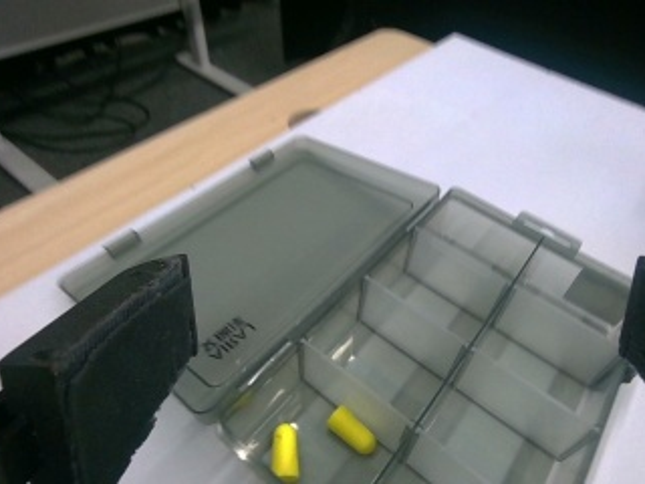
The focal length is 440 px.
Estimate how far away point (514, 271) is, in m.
0.29
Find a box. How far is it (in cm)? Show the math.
Pixel: (396, 303)
Opposite edges: (105, 247), (608, 415)
Span in the image = sqrt((608 - 105)**2 + (415 - 247)**2) = 530 px
Physical span ~ 28.9 cm
Distance from the camera = focal length * physical span / span in the image = 440 * 28.9 / 530 = 24.0 cm
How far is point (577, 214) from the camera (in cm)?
34.5
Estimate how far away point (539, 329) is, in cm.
24.0
